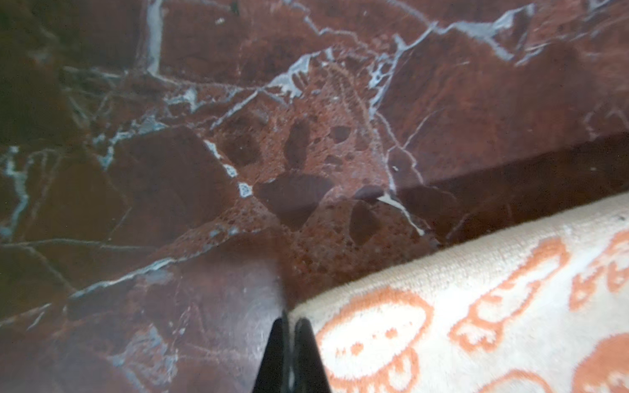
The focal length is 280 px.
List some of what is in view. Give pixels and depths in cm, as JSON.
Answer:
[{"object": "towel", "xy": [503, 338], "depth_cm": 13.9}]

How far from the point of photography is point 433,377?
5.40 inches

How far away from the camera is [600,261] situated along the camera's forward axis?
0.445 feet

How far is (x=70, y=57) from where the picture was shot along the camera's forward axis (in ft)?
0.316

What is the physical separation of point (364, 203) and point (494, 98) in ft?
0.235

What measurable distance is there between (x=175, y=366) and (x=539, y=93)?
0.646 ft

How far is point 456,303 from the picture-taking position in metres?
0.124

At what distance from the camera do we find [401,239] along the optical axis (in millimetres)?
134

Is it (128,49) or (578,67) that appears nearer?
(128,49)

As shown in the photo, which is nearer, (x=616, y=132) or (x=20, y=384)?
(x=20, y=384)

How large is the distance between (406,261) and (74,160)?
0.145m

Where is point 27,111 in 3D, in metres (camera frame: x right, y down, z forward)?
(-0.108, -0.030, 0.097)

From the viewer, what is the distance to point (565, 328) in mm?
146

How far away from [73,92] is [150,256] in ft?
0.218

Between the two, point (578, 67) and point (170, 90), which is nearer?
point (170, 90)

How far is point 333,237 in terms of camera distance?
12.8 centimetres

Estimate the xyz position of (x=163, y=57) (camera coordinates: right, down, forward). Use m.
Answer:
(-0.058, -0.050, 0.102)

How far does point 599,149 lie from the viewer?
142 millimetres
